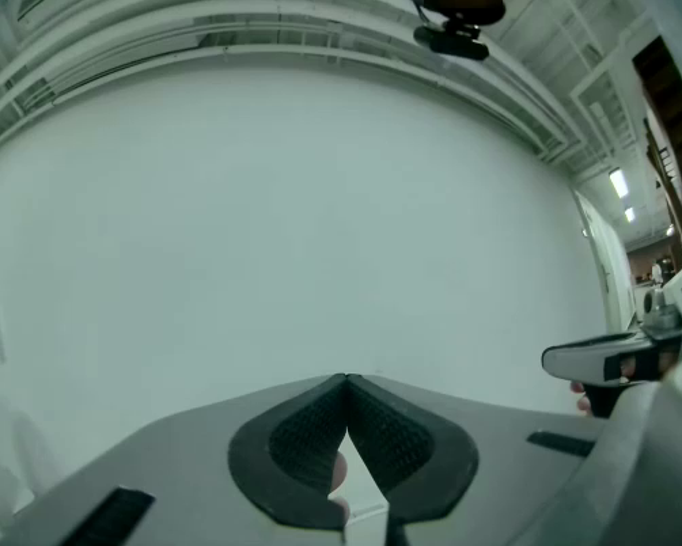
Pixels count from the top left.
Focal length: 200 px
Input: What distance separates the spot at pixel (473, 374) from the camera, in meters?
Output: 0.606m
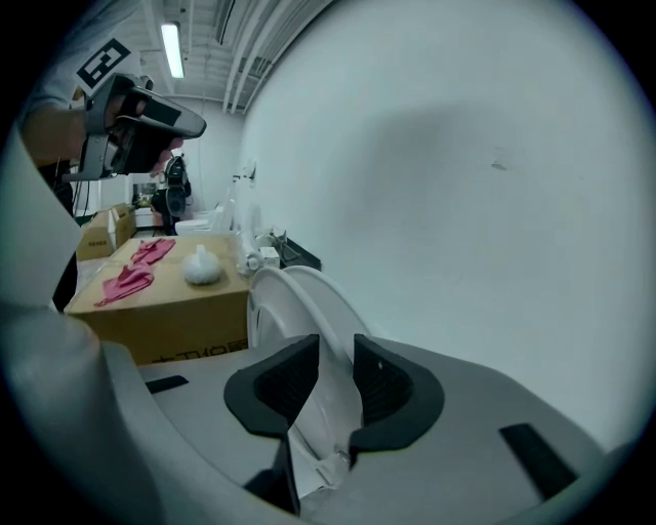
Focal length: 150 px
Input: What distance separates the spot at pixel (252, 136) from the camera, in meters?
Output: 1.511m
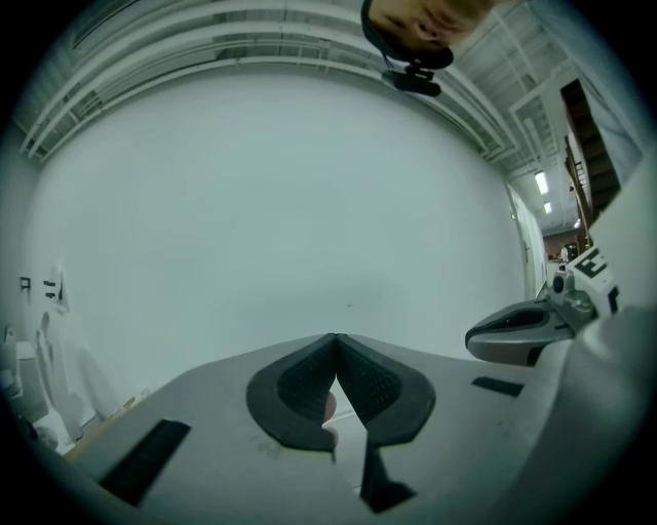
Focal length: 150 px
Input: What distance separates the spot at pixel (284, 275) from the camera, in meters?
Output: 0.504m
